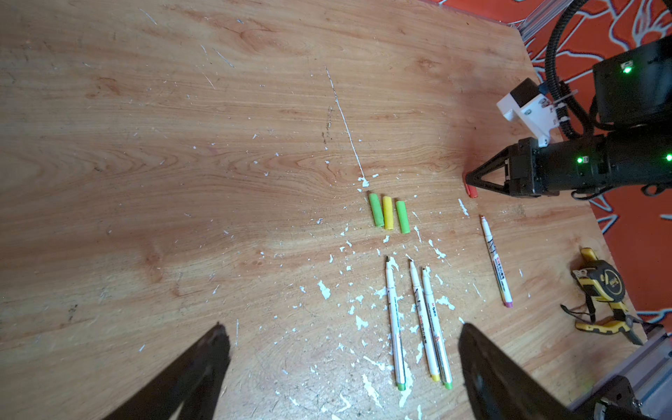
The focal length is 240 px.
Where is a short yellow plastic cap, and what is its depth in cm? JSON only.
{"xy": [387, 214], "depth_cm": 31.5}
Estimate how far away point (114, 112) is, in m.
0.241
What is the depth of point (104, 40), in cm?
25.5
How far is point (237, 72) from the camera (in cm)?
30.1
